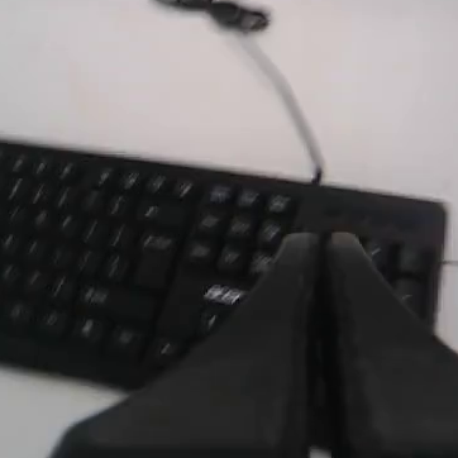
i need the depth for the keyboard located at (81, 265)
37.0 cm
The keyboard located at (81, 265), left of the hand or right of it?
left
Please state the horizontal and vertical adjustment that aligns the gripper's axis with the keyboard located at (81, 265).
left: 13.4 cm; down: 12.6 cm
